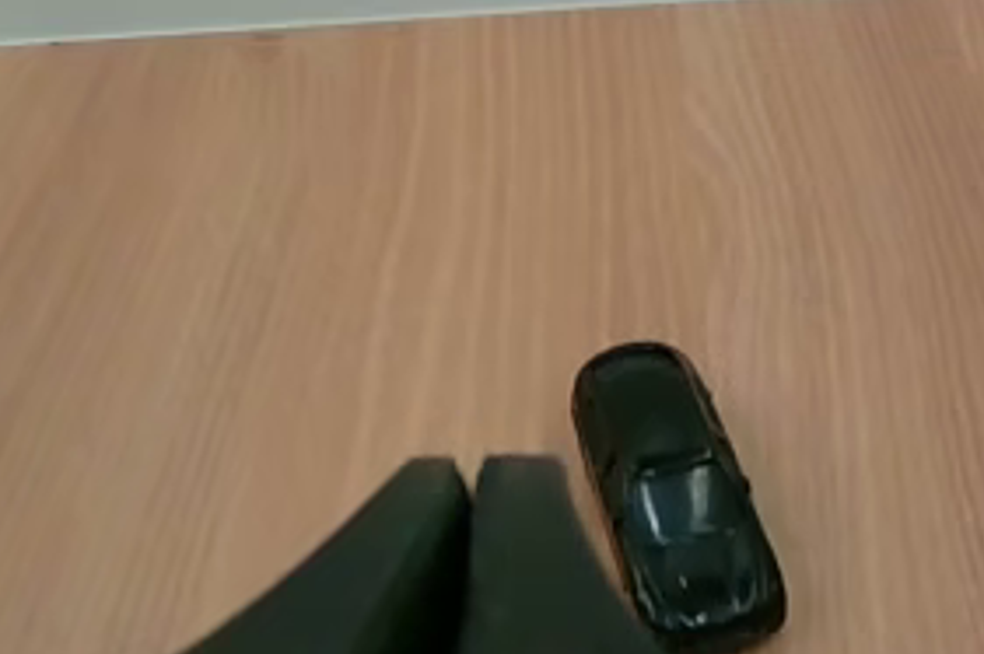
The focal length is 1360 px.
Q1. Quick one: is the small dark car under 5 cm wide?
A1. yes

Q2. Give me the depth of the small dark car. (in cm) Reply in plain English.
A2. The estimated depth of the small dark car from the camera is 24.4 cm.

